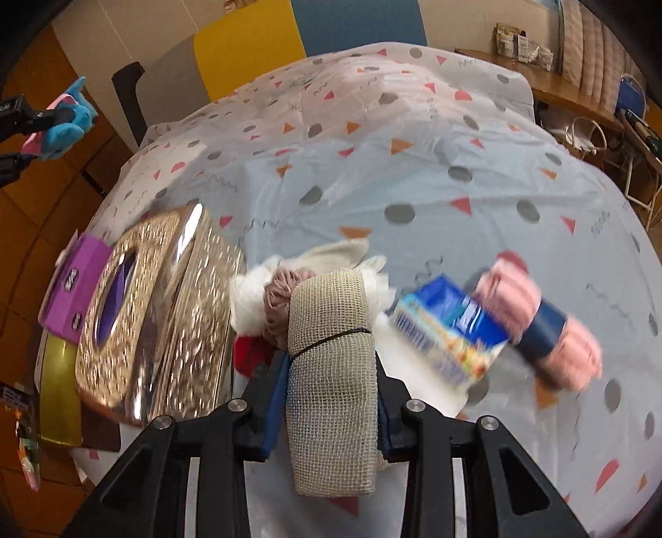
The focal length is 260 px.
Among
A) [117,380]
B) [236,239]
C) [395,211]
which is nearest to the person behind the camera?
[117,380]

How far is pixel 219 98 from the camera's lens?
2.157 feet

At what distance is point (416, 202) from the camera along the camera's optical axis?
9.56 inches

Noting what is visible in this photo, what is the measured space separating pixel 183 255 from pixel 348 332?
0.129m

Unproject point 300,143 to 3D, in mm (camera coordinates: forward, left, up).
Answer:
(365, 40, 237)

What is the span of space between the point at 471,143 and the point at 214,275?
13.82 inches

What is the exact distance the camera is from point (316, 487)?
7.3 centimetres

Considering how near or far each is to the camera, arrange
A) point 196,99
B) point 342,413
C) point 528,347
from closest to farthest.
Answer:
point 342,413 < point 528,347 < point 196,99

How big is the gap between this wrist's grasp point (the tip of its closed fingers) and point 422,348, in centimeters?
6.7

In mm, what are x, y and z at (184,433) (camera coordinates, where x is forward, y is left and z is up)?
(62, 44, -45)

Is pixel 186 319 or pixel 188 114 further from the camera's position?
pixel 188 114

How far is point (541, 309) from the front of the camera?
0.128 m

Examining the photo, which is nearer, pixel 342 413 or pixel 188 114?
pixel 342 413

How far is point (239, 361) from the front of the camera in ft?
0.545

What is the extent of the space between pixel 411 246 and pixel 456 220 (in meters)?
0.059

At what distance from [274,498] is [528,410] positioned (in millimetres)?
204

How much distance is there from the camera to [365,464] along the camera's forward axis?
7.1 centimetres

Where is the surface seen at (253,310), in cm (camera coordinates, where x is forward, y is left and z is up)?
(16.2, 4.7, -1.4)

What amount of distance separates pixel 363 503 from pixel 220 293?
0.634 feet

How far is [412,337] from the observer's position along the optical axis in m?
0.159

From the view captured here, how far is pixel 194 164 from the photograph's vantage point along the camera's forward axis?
0.433 metres

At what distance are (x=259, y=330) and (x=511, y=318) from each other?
174 mm

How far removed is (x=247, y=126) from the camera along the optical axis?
1.616 feet

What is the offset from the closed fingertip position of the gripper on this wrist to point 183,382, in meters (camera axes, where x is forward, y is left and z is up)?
(0.008, 0.092, -0.023)

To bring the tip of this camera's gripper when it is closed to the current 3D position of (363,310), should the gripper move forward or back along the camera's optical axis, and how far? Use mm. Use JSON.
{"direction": "back", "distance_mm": 26}

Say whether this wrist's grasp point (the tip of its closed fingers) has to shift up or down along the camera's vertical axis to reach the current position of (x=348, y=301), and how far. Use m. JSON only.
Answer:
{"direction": "up", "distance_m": 0.031}

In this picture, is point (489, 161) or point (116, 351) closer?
point (116, 351)
